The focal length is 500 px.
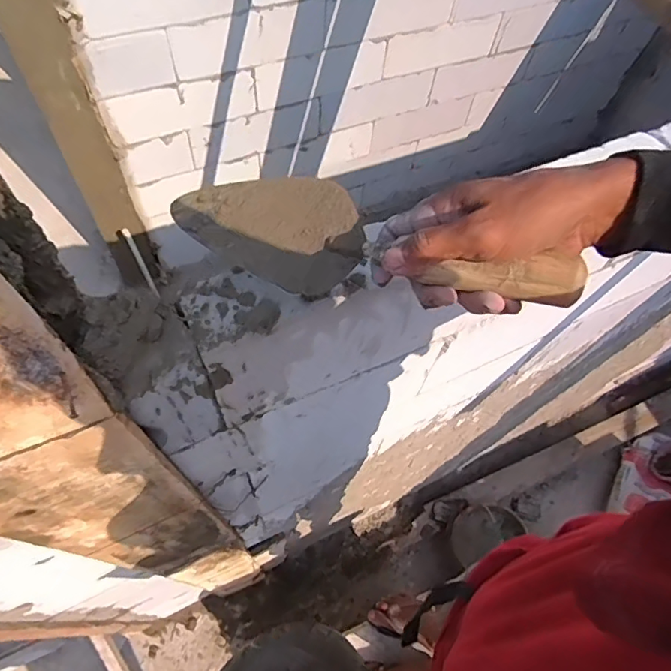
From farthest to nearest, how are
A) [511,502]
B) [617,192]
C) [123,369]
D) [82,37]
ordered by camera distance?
[511,502] > [82,37] > [123,369] > [617,192]

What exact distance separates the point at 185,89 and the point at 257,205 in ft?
5.527

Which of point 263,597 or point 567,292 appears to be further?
point 263,597

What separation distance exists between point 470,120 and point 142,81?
5.309 ft

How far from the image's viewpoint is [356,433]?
0.896 metres

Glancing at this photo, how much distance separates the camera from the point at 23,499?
18.20 inches

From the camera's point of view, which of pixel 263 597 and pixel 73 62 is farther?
pixel 263 597

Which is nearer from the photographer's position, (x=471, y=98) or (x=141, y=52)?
(x=141, y=52)

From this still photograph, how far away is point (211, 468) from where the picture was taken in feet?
2.262

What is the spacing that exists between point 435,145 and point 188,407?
246.4cm

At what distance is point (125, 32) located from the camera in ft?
5.183

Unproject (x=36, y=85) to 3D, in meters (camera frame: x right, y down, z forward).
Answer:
(-0.946, -0.790, 1.587)

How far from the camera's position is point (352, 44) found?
6.397 ft

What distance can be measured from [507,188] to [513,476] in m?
1.989

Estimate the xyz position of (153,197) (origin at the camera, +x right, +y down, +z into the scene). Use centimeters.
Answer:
(-76.0, -57.5, 209.4)

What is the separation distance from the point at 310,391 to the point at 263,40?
1.647 metres

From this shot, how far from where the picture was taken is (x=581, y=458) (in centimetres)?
211.2

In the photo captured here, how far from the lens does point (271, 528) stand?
4.246 ft

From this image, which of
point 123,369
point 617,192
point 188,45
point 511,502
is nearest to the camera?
point 617,192

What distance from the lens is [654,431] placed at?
215.5cm

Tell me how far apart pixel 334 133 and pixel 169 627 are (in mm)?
2101

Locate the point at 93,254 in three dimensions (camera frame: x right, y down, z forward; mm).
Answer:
(-1264, -425, 2619)

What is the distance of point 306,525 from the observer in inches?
61.60
